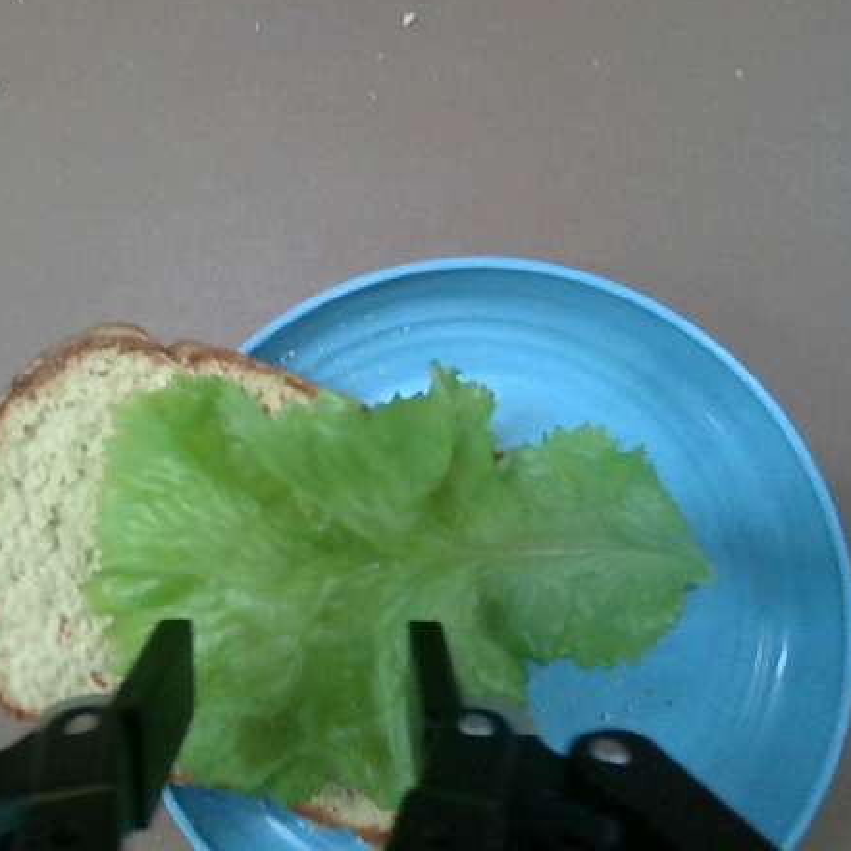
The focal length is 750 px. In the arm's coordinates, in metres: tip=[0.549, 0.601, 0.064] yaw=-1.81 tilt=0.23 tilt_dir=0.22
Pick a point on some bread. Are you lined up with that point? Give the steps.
Bread: pixel (22, 638)
Going straight down, the gripper lands at: (317, 641)
Offset right in the image ≈ -0.075 m
Offset up in the image ≈ 0.001 m
Image right, in the arm's axes = (cos(yaw), sin(yaw)) = (cos(-1.81), sin(-1.81)) = (-0.237, -0.972)
Image up, in the arm's axes = (-sin(yaw), cos(yaw)) = (0.972, -0.237)
Move = offset right × image right + offset up × image up = -0.075 × (-0.237, -0.972) + 0.001 × (0.972, -0.237) = (0.019, 0.073) m
Goal = tip + move = (0.549, 0.601) + (0.019, 0.073) = (0.568, 0.674) m
Distance to move = √(0.019² + 0.073²) = 0.075 m
Lined up (within 0.02 m)? 0.075 ≥ 0.02, so no
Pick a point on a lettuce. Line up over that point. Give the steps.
Lettuce: pixel (312, 528)
Going straight down, the gripper lands at: (317, 641)
Offset right in the image ≈ -0.001 m
Offset up in the image ≈ 0.029 m
Image right, in the arm's axes = (cos(yaw), sin(yaw)) = (cos(-1.81), sin(-1.81)) = (-0.237, -0.972)
Image up, in the arm's axes = (-sin(yaw), cos(yaw)) = (0.972, -0.237)
Move = offset right × image right + offset up × image up = -0.001 × (-0.237, -0.972) + 0.029 × (0.972, -0.237) = (0.028, -0.006) m
Goal = tip + move = (0.549, 0.601) + (0.028, -0.006) = (0.577, 0.595) m
Distance to move = √(0.028² + (-0.006)²) = 0.029 m
Lined up already (within 0.02 m)? 0.029 ≥ 0.02, so no
